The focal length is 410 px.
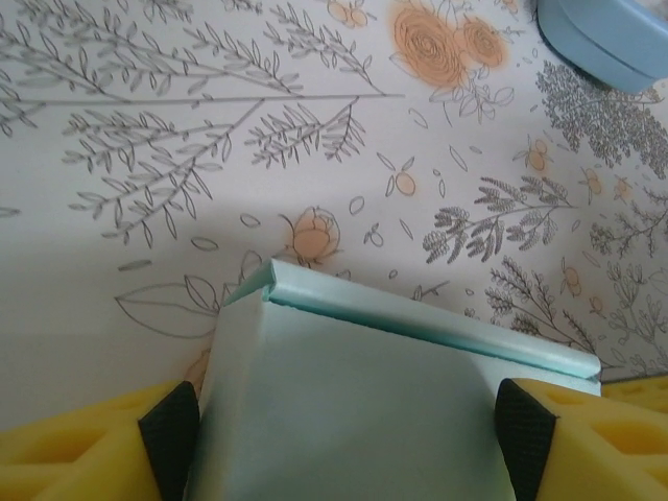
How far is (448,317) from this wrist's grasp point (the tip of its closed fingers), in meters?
0.030

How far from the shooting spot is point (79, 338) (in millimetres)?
96

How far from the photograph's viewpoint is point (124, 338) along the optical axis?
0.100 metres

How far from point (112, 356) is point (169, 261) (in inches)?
1.08

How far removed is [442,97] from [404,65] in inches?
0.88

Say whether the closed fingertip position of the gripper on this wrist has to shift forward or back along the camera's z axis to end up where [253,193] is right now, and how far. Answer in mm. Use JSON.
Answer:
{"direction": "forward", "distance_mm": 33}

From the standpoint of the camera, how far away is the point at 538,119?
8.48 inches

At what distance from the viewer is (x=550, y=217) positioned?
0.197 m

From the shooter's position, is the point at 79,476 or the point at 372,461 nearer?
the point at 79,476

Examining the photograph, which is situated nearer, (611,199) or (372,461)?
(372,461)

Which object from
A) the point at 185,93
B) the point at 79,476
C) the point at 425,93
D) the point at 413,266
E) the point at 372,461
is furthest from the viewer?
the point at 425,93

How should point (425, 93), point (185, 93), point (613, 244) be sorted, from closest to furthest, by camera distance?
point (185, 93), point (425, 93), point (613, 244)

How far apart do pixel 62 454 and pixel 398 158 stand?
13.6 centimetres

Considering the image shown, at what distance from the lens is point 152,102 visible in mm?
120

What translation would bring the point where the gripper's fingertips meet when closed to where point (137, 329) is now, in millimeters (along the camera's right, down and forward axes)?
(-53, -15, 9)

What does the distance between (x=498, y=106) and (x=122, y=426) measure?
0.669 feet

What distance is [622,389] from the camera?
14.7 centimetres

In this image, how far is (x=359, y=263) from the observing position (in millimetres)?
138

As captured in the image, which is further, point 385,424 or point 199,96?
point 199,96

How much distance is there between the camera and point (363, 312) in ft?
0.273

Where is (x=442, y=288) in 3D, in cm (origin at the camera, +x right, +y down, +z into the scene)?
(3.9, 1.4, 15.3)

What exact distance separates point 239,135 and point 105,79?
4.0cm

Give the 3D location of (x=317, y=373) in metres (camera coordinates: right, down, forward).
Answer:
(-0.004, 0.023, 0.076)

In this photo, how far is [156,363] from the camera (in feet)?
0.335

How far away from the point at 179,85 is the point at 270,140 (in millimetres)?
32

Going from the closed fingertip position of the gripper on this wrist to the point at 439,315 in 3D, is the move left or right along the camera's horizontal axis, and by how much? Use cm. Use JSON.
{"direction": "right", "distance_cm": 2.2}

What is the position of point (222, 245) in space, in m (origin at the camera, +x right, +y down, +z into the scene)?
(-0.033, -0.002, 0.118)
